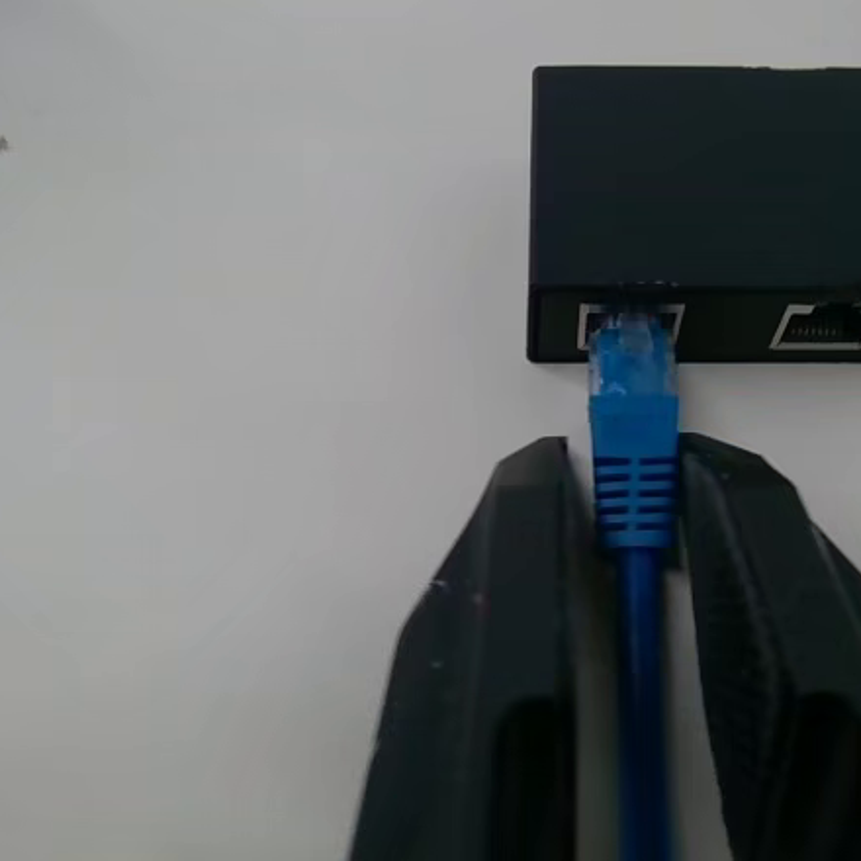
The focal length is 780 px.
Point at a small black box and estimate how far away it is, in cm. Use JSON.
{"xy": [742, 204], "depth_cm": 10.9}
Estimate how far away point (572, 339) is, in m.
0.112
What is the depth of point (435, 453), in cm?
11.3
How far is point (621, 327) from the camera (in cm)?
10.6
